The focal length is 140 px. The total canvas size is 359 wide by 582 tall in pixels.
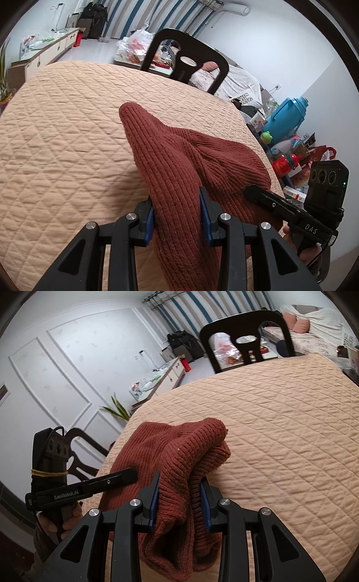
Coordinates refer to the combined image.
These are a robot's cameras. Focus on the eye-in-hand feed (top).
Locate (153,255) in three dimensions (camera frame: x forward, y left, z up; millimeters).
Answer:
(140, 30, -130)

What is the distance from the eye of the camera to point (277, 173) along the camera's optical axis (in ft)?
1.557

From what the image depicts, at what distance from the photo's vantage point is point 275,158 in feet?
1.885

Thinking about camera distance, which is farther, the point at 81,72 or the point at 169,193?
the point at 81,72

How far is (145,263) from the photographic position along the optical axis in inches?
5.07

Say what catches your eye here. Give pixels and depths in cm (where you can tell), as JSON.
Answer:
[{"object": "quilted bench", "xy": [67, 134], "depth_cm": 16.2}, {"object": "rust knit garment", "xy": [179, 161], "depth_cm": 11.3}, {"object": "black chair", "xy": [191, 62]}]

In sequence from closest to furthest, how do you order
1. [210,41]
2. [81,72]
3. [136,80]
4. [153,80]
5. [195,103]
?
[81,72] → [136,80] → [153,80] → [195,103] → [210,41]

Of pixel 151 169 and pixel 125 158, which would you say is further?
pixel 125 158

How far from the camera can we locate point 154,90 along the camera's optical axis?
343mm

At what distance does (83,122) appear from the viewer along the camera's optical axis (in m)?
0.187

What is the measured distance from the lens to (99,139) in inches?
7.50

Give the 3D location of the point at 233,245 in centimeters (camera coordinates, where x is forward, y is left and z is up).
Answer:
(5.4, -2.8, -4.6)

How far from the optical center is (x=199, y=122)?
362 millimetres

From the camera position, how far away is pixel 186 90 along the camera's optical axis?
1.448 ft

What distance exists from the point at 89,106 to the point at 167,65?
1362 mm

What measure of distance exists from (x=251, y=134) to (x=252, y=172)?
483mm

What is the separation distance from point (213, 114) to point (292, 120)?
1.691 ft

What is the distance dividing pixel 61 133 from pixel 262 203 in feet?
0.965
